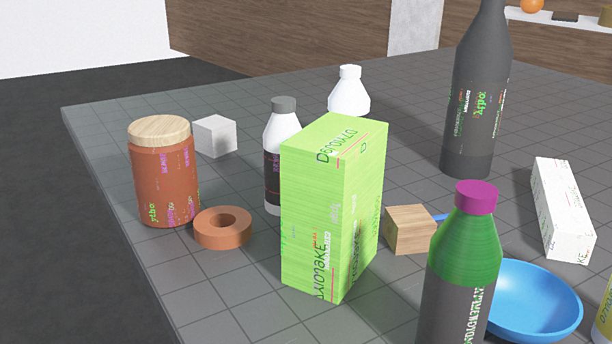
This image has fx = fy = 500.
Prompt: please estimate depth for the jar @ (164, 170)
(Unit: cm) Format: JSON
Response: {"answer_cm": 57.1}

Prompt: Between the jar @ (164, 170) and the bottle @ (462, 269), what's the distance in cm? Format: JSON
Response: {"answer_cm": 35.4}

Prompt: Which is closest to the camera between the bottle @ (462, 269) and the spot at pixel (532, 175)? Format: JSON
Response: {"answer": "bottle @ (462, 269)"}

